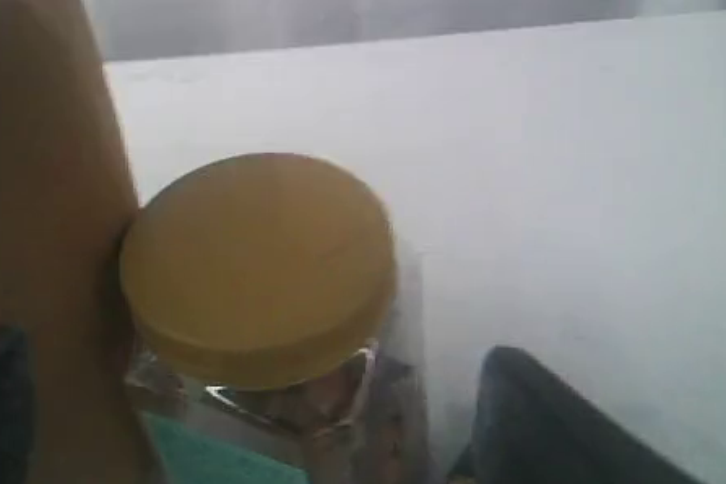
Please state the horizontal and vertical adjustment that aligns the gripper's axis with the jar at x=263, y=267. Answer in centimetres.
0.4 cm right, 4.9 cm down.

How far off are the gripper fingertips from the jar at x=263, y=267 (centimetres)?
15.0 cm.

